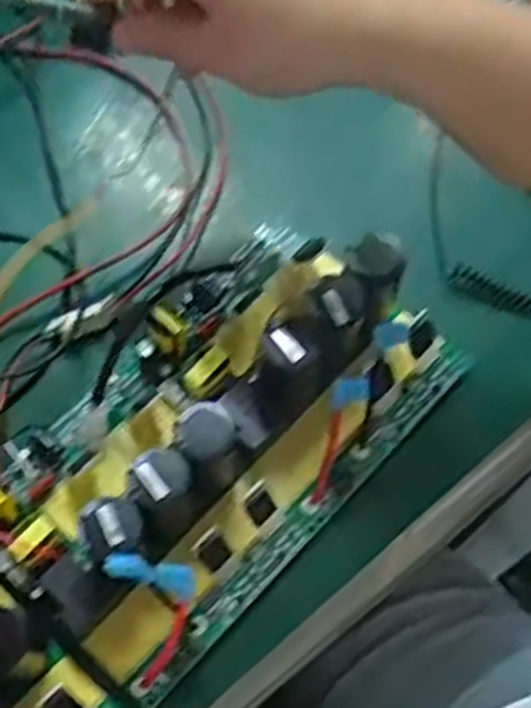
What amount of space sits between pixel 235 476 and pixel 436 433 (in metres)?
0.111

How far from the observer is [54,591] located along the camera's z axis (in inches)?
15.12

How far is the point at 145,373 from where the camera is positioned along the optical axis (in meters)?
0.452

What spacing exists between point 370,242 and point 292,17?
0.389 feet

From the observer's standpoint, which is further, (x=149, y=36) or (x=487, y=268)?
(x=487, y=268)

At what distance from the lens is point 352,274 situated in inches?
16.86

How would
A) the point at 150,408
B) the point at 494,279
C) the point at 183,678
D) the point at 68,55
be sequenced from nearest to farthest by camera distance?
the point at 183,678
the point at 150,408
the point at 494,279
the point at 68,55

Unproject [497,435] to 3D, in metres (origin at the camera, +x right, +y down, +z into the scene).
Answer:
(0.124, 0.045, 0.473)

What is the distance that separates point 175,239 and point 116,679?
247 millimetres

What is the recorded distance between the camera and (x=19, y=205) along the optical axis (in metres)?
0.503

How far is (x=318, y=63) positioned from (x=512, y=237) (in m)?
0.159

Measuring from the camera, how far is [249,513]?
16.26 inches

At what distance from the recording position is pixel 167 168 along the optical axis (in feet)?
1.701

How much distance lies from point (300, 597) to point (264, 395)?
0.346ft

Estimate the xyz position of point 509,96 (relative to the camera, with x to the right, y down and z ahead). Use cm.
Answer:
(8.8, -9.1, 34.0)

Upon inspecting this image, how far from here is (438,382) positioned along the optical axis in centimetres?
46.2

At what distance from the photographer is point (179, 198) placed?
50.8 centimetres

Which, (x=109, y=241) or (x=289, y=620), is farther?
(x=109, y=241)

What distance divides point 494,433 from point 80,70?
321 mm

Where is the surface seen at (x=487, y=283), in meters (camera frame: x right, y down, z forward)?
(0.120, -0.036, 0.493)

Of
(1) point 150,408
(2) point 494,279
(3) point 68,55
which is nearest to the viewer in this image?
(1) point 150,408

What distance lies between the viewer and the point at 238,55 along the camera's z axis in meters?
0.384

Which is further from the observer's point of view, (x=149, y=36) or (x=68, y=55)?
(x=68, y=55)
